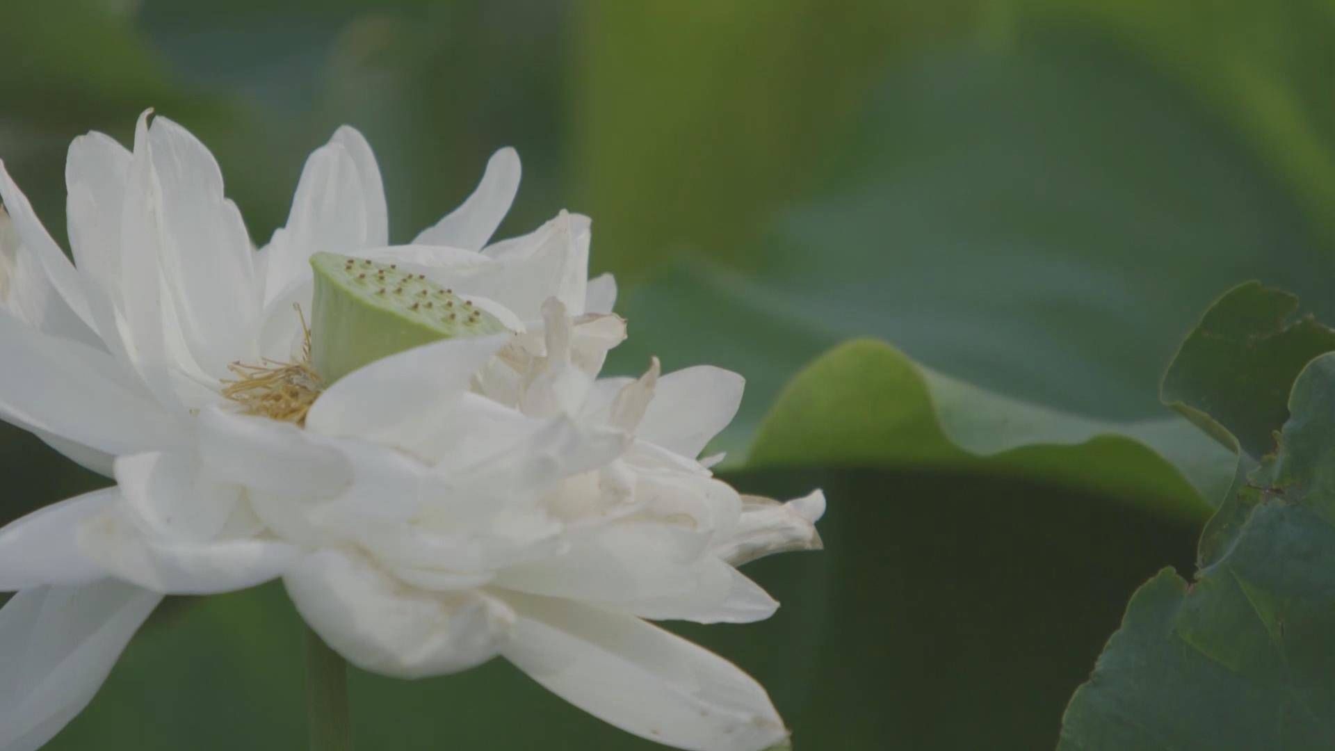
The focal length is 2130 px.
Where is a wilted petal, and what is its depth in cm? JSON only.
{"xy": [642, 575], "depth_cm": 43.2}
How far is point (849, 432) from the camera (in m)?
0.678
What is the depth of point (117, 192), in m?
0.473
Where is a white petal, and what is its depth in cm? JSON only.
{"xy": [144, 274], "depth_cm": 45.8}
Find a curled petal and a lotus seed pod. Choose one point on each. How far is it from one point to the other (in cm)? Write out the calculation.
Curled petal: at (201, 249), depth ≈ 48.6 cm
Lotus seed pod: at (381, 314), depth ≈ 45.6 cm
Gap across the image ≈ 4.8 cm
Depth gap = 48.6 - 45.6 = 3.0 cm
Distance = sqrt(gap across the image^2 + depth gap^2) = sqrt(4.8^2 + 3.0^2) = 5.7 cm
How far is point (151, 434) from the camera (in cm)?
45.2
